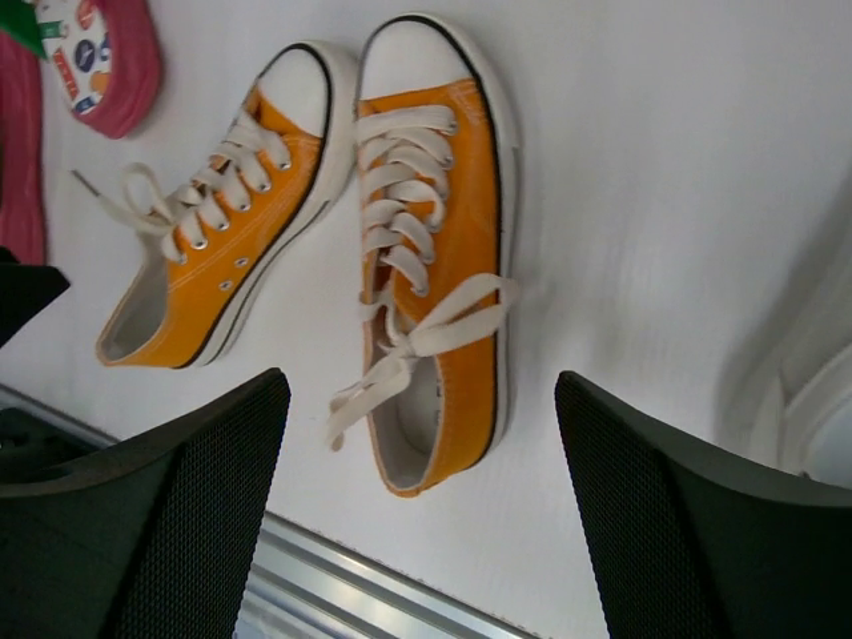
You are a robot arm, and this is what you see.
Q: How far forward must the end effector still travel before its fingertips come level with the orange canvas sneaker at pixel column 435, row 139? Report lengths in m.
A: 0.147 meters.
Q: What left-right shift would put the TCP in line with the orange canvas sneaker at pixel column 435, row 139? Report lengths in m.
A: Right: 0.006 meters.
